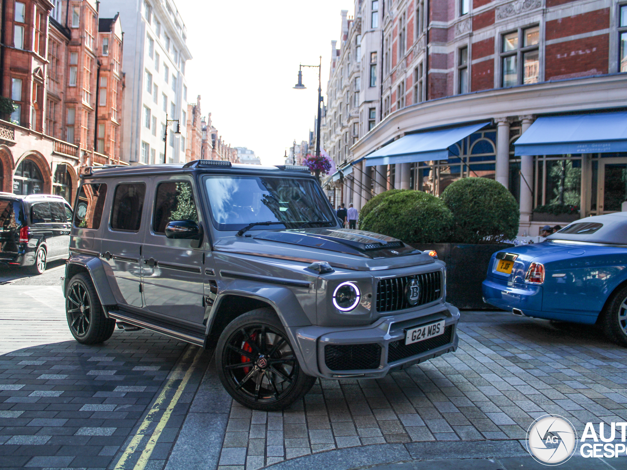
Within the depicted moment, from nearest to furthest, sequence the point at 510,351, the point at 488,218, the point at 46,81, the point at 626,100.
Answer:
the point at 510,351 < the point at 488,218 < the point at 626,100 < the point at 46,81

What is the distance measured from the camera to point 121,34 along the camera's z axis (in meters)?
46.3

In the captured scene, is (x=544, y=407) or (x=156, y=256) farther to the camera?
(x=156, y=256)

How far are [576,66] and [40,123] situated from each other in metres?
27.8

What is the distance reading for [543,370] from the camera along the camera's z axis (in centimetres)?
511

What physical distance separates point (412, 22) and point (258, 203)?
2322cm

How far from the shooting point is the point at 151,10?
55513 mm

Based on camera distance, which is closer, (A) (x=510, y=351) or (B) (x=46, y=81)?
(A) (x=510, y=351)

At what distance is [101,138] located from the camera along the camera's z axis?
43.8m

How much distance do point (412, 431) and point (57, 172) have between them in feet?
110

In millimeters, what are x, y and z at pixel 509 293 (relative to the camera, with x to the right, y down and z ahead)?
(2480, 745, 6307)

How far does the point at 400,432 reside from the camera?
363 cm

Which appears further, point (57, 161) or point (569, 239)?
point (57, 161)

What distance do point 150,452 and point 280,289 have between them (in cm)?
143

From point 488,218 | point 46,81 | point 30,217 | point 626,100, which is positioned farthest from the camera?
point 46,81

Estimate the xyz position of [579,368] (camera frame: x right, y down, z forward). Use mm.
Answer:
(2766, 1391, 5205)

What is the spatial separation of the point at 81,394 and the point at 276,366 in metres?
1.86

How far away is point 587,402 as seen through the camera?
422 centimetres

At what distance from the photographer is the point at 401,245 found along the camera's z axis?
457cm

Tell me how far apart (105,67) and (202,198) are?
143ft

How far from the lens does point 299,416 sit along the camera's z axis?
3.91 metres

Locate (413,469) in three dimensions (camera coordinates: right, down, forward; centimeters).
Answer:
(62, 145, 305)

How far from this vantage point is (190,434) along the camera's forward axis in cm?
358
